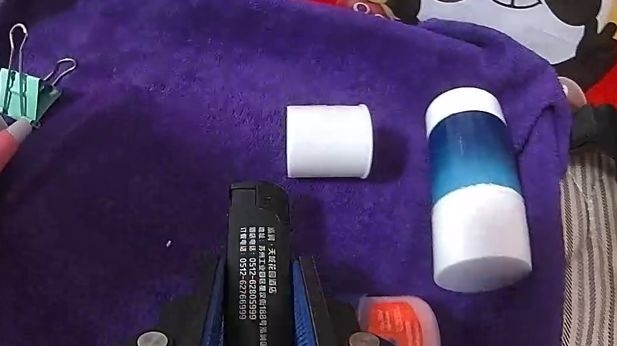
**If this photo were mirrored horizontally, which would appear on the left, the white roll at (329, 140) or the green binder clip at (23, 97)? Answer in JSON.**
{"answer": "the white roll"}

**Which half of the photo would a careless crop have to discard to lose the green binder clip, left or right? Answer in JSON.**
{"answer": "left"}

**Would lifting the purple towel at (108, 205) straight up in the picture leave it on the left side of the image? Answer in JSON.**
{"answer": "yes"}

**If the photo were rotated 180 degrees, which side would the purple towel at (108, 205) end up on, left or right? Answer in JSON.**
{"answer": "right"}

